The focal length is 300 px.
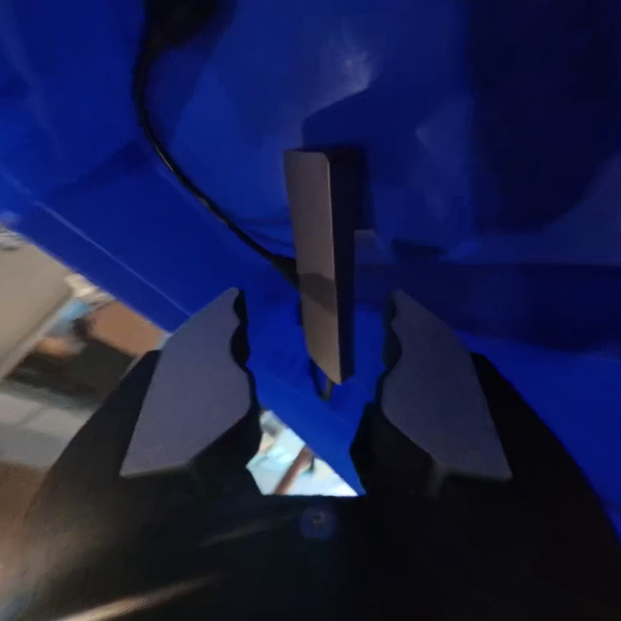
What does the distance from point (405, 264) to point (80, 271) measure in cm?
22.6

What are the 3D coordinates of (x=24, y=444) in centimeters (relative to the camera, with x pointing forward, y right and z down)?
(329.0, -308.9, 145.1)

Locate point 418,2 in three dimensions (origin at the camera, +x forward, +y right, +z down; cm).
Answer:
(6.4, 2.3, -6.6)

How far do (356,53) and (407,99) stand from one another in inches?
0.71

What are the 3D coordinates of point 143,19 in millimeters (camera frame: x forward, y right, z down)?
(116, -63, -111)

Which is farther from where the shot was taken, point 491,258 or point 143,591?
point 491,258

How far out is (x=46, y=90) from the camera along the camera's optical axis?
114 mm

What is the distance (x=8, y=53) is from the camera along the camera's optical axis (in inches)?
3.53

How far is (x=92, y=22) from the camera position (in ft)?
0.335

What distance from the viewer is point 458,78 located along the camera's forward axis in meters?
0.070

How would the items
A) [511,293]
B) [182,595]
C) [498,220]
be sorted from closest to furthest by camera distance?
[182,595], [498,220], [511,293]

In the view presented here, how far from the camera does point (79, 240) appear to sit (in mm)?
217

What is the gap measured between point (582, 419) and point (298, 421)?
6.03 inches

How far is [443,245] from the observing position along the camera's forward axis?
0.384ft

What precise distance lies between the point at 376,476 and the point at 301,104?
0.121 metres

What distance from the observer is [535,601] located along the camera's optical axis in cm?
4.1

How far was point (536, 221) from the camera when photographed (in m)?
0.087

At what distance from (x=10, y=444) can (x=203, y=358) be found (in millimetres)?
4624

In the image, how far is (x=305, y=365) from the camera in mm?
239

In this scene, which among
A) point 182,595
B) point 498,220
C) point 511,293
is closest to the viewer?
point 182,595

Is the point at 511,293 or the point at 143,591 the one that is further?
the point at 511,293

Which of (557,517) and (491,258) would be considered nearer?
(557,517)

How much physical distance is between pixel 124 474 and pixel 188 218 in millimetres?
231
